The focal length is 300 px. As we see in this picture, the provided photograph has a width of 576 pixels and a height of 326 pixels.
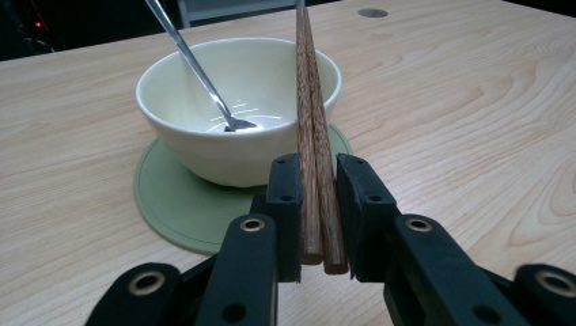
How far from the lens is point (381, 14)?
48.7 cm

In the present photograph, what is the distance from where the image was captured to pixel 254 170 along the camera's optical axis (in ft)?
0.526

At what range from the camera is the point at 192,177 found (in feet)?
0.679

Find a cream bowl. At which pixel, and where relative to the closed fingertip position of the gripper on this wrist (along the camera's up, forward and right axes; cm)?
[196,143], offset (1.7, 2.9, -5.4)

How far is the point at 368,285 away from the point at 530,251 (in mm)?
100

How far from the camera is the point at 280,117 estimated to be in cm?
23.5

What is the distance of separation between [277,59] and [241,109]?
49 mm

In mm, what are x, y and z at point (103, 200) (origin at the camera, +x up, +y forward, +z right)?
(-25, 198, -124)

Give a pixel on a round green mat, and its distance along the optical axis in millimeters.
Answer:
[170,204], 190 millimeters

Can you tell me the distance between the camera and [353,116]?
269 millimetres

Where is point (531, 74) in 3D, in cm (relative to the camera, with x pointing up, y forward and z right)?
(10.1, 32.9, 27.4)

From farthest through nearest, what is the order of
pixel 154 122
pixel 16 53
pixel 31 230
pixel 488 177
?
pixel 16 53, pixel 488 177, pixel 31 230, pixel 154 122

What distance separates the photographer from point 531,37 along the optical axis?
0.409m

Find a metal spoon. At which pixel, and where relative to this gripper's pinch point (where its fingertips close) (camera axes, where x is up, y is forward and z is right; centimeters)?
(193, 67), offset (7.4, 9.0, -7.5)

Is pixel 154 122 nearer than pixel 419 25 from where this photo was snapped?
Yes

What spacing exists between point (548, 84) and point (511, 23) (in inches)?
8.15

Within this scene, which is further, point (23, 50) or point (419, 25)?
point (23, 50)

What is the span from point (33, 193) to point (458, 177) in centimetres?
30.0

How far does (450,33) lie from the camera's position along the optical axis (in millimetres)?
421

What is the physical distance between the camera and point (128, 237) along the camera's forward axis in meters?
0.177
